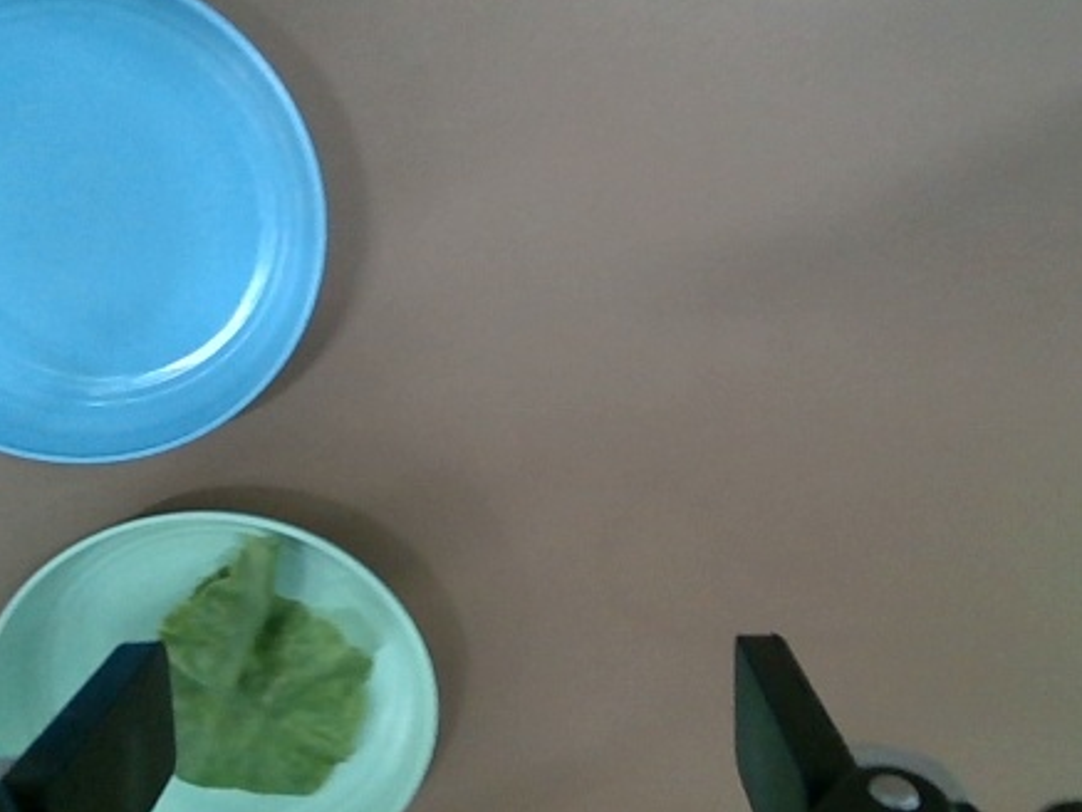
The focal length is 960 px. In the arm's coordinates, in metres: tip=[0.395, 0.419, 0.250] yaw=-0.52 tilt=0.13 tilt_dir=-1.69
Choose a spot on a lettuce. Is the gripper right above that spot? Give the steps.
Lettuce: at (266, 677)
Going straight down, the gripper lands at: (454, 303)
Offset right in the image ≈ -0.091 m
Offset up in the image ≈ -0.170 m
Image right, in the arm's axes = (cos(yaw), sin(yaw)) = (cos(-0.52), sin(-0.52)) = (0.868, -0.497)
Image up, in the arm's axes = (-sin(yaw), cos(yaw)) = (0.497, 0.868)
Move = offset right · image right + offset up · image up = -0.091 · (0.868, -0.497) + (-0.170) · (0.497, 0.868) = (-0.163, -0.102) m
Goal = tip + move = (0.395, 0.419) + (-0.163, -0.102) = (0.232, 0.317) m
Distance to move = √((-0.163)² + (-0.102)²) = 0.192 m
Lined up (within 0.02 m)? 0.192 ≥ 0.02, so no
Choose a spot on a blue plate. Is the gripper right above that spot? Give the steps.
Blue plate: at (58, 201)
Going straight down, the gripper lands at: (454, 303)
Offset right in the image ≈ -0.158 m
Offset up in the image ≈ 0.049 m
Image right, in the arm's axes = (cos(yaw), sin(yaw)) = (cos(-0.52), sin(-0.52)) = (0.868, -0.497)
Image up, in the arm's axes = (-sin(yaw), cos(yaw)) = (0.497, 0.868)
Move = offset right · image right + offset up · image up = -0.158 · (0.868, -0.497) + 0.049 · (0.497, 0.868) = (-0.113, 0.121) m
Goal = tip + move = (0.395, 0.419) + (-0.113, 0.121) = (0.282, 0.540) m
Distance to move = √((-0.113)² + 0.121²) = 0.166 m
Lined up (within 0.02 m)? 0.166 ≥ 0.02, so no
